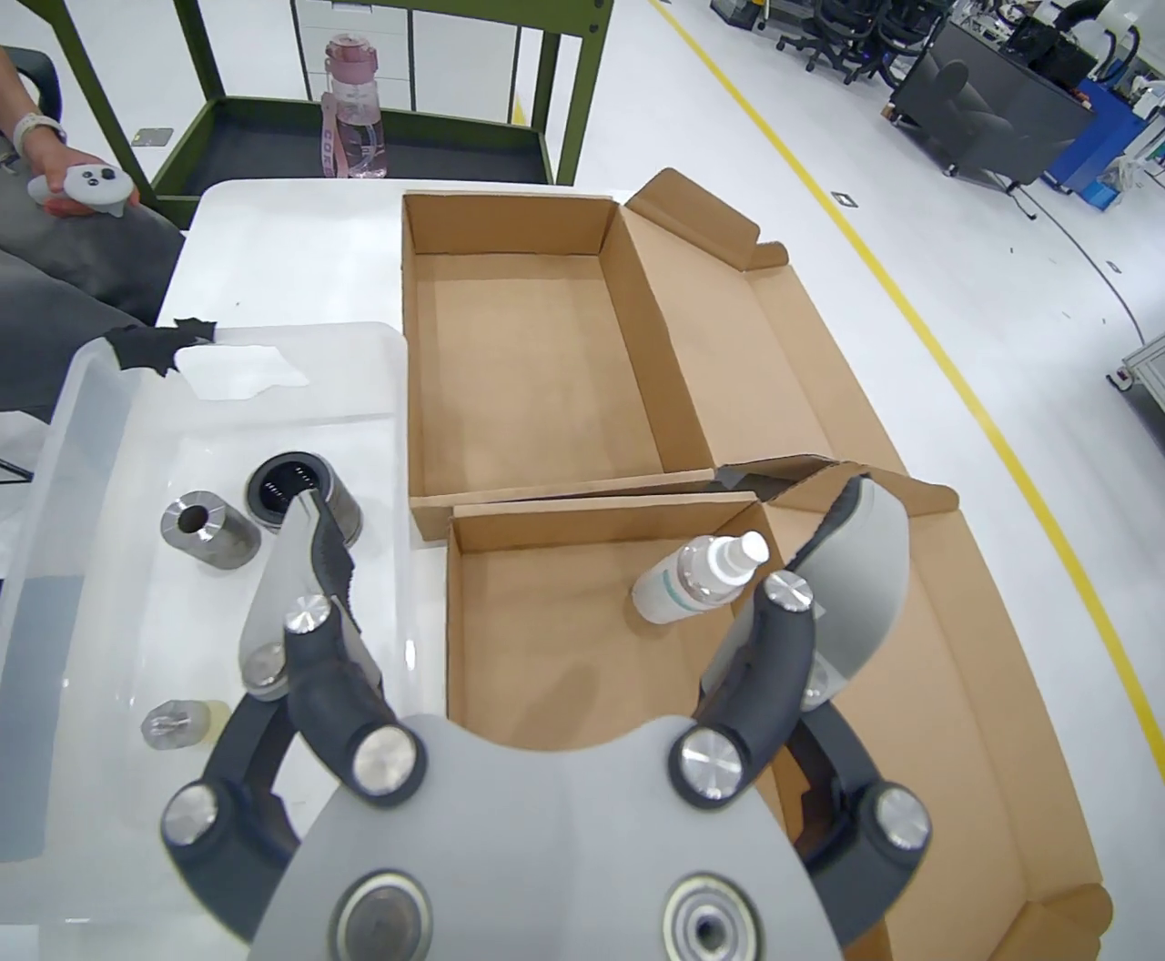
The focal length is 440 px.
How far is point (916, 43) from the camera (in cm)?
253.1
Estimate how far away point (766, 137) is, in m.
2.118
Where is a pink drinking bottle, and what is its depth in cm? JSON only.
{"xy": [349, 107], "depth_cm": 68.9}
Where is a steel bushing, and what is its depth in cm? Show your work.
Location: (209, 526)
Edges: (168, 506), (255, 554)
Apparent size = sqrt((255 - 168)^2 + (554 - 506)^2) = 99 px
Actual size: about 5.9 cm
Depth = focal length * actual size / apparent size = 440 * 5.9 / 99 = 26.2 cm
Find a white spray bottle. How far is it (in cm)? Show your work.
Location: (700, 579)
Edges: (685, 545), (717, 608)
Apparent size = sqrt((717 - 685)^2 + (608 - 545)^2) = 71 px
Actual size: about 3.8 cm
Depth = focal length * actual size / apparent size = 440 * 3.8 / 71 = 23.5 cm
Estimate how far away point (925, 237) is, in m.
1.917
